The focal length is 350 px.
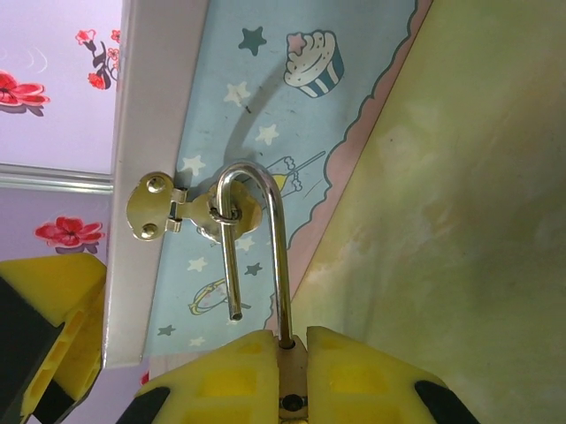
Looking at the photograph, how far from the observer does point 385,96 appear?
0.108 meters

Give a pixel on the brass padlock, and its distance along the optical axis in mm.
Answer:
(292, 375), 81 mm

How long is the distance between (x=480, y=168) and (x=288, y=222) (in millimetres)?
65

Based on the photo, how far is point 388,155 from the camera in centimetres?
10.6

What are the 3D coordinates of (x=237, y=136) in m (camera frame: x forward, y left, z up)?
(0.099, 0.014, 0.022)

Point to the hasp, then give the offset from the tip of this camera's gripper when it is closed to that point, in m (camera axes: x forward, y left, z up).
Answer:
[152,208], offset (0.008, 0.041, 0.038)

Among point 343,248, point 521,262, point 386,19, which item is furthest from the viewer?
point 343,248

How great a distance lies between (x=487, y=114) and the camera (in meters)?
0.078

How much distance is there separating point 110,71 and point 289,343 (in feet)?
1.955

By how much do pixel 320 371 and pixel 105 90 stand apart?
0.638 metres

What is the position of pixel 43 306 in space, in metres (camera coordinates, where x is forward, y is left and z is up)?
(0.127, 0.090, -0.035)

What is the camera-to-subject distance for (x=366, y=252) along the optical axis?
0.112 m

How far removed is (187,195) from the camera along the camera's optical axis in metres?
0.105

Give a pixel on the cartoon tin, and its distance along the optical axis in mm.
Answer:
(266, 88), 94 mm

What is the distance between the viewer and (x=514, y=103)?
7.3 cm

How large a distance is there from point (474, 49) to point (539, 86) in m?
0.020

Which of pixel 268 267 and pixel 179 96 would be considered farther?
pixel 268 267

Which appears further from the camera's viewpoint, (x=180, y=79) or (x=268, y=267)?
(x=268, y=267)

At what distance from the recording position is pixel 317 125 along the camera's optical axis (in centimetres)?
10.7

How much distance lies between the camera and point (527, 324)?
0.068m
